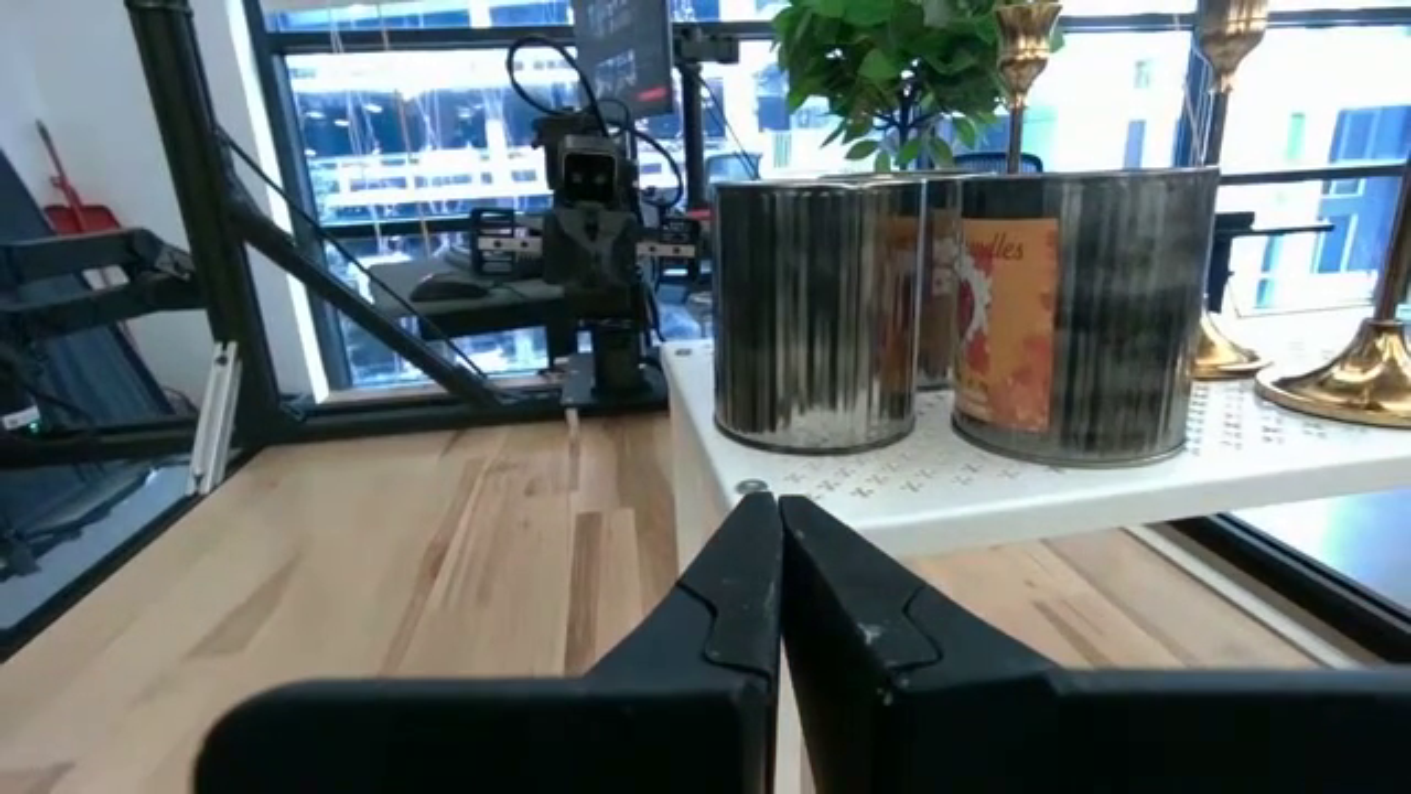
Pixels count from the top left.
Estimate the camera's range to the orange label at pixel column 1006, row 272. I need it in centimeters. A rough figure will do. Seen from the camera, the orange label at pixel column 1006, row 272 lies at a depth of 22 cm.
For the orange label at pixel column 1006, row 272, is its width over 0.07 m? no
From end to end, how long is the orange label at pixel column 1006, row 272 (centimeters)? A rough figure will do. Physically, the orange label at pixel column 1006, row 272 is about 7 cm in length.
